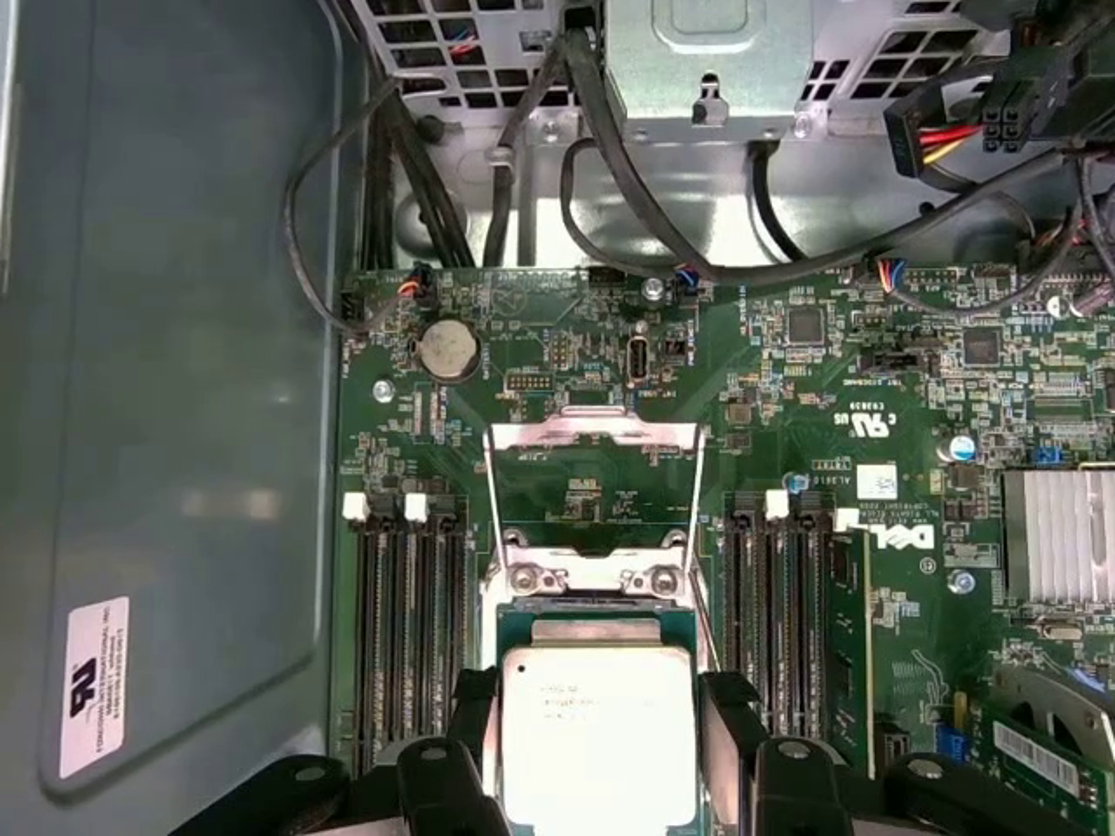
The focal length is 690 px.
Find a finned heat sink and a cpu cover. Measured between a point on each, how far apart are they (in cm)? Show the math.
Finned heat sink: at (1060, 532), depth: about 21.4 cm
Cpu cover: at (596, 424), depth: about 23.5 cm
Gap across the image: about 14.9 cm
Depth gap = 23.5 - 21.4 = 2.1 cm
Total distance = sqrt(gap across the image^2 + depth gap^2) = sqrt(14.9^2 + 2.1^2) = 15.0 cm
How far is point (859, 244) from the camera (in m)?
0.226
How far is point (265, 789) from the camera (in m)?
0.097
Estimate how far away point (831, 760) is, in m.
0.104
